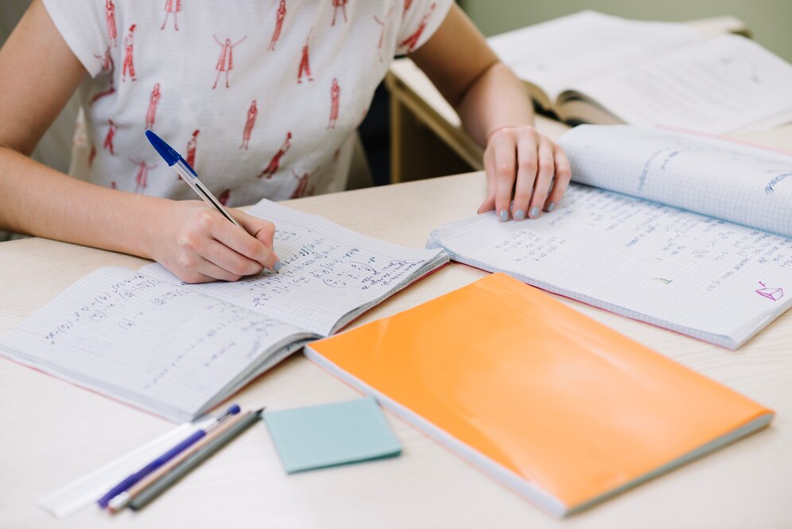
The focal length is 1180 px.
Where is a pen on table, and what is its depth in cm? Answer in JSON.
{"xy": [169, 466], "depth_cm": 66.2}
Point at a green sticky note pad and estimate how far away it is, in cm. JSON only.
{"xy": [331, 433], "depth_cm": 68.8}
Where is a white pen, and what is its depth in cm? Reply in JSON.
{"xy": [187, 173], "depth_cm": 84.2}
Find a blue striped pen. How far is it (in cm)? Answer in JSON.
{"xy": [165, 457], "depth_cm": 66.7}
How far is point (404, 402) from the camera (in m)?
0.708
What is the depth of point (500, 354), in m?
0.751
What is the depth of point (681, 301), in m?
0.807
